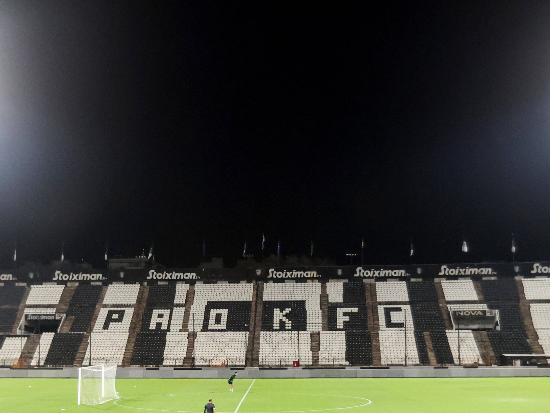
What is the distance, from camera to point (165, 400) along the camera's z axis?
1647 inches

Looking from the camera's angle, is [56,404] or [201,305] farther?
[201,305]

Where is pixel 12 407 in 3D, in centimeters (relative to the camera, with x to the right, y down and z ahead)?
(-1380, 1060, 3752)

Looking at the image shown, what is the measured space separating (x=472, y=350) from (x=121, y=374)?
32.1m

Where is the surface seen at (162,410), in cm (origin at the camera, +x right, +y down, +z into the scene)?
(-562, 1018, 3645)

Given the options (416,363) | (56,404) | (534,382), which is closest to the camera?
(56,404)

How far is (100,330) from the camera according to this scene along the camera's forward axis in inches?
2902

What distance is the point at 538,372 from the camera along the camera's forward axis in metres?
63.8

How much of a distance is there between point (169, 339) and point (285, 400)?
32431 millimetres

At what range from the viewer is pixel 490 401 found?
41.4 meters

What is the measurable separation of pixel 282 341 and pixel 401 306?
13.3 m

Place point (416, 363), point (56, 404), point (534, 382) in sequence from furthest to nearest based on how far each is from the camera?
1. point (416, 363)
2. point (534, 382)
3. point (56, 404)

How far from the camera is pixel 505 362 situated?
69231 mm

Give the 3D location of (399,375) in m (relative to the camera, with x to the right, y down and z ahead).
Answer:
(10.15, 14.12, 63.47)

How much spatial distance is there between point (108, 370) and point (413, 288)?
138 ft

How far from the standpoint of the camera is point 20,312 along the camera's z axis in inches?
2973

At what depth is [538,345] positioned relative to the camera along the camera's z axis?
7112 cm

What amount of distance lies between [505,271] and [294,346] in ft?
81.7

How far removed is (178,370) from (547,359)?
1276 inches

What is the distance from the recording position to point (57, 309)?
252 ft

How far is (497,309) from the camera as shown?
7652 centimetres

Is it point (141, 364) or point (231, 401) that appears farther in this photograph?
point (141, 364)

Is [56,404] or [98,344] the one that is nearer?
[56,404]
